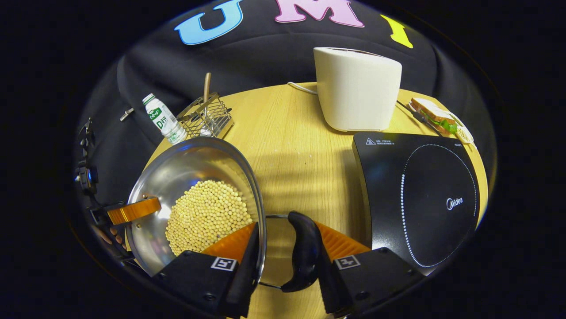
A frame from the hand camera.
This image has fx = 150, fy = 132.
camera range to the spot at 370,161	134 mm
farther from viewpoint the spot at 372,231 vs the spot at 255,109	the spot at 255,109
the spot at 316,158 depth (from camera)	210 mm
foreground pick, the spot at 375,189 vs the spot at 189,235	the spot at 375,189
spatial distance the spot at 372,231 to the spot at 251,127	296 mm
